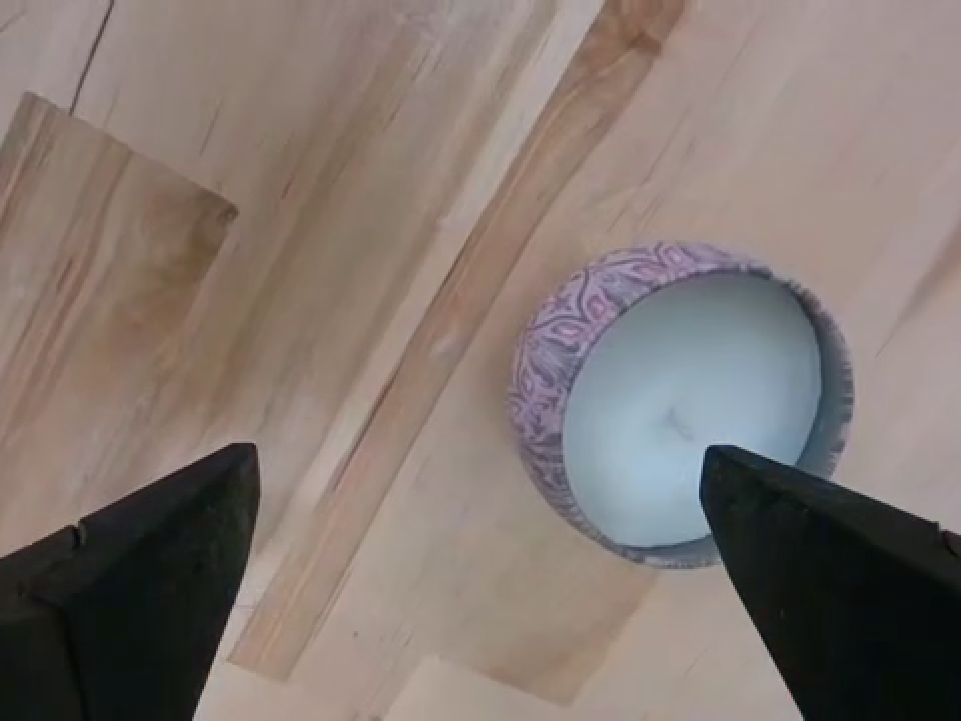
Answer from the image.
Taken left-right from the claw, the candle seen at <699, 377> is located 4.2 centimetres right.
The candle seen at <699, 377> appears at a camera distance of 12.1 centimetres.
